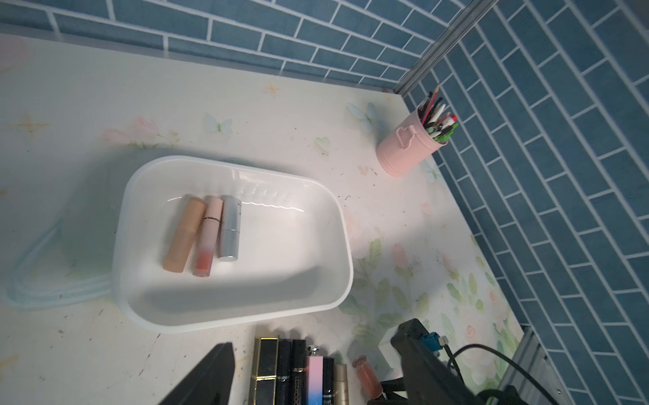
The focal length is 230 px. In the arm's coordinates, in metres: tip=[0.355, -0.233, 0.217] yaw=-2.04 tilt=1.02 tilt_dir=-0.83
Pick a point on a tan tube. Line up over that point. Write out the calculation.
Tan tube: pixel (194, 210)
Going straight down, the gripper lands at: (226, 338)
Gap right in the image ≈ -0.060 m
Gap up in the image ≈ 0.130 m
Image right, in the arm's axes = (cos(yaw), sin(yaw)) = (cos(-2.04), sin(-2.04)) = (-0.452, -0.892)
Image up, in the arm's axes = (-sin(yaw), cos(yaw)) = (0.892, -0.452)
Move = gap right · image right + gap up · image up = -0.060 · (-0.452, -0.892) + 0.130 · (0.892, -0.452) = (0.143, -0.005) m
New position = tip + move = (0.355, -0.233) + (0.143, -0.005) = (0.498, -0.238) m
Length of the move = √(0.143² + (-0.005)²) = 0.143 m
Lined up before the move (within 0.02 m)? 0.143 ≥ 0.02, so no
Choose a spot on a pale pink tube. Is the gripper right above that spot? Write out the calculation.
Pale pink tube: pixel (206, 246)
Going straight down, the gripper lands at: (226, 338)
Gap right in the image ≈ -0.040 m
Gap up in the image ≈ 0.090 m
Image right, in the arm's axes = (cos(yaw), sin(yaw)) = (cos(-2.04), sin(-2.04)) = (-0.452, -0.892)
Image up, in the arm's axes = (-sin(yaw), cos(yaw)) = (0.892, -0.452)
Move = gap right · image right + gap up · image up = -0.040 · (-0.452, -0.892) + 0.090 · (0.892, -0.452) = (0.098, -0.005) m
New position = tip + move = (0.355, -0.233) + (0.098, -0.005) = (0.453, -0.238) m
Length of the move = √(0.098² + (-0.005)²) = 0.098 m
Lined up (within 0.02 m)? 0.098 ≥ 0.02, so no
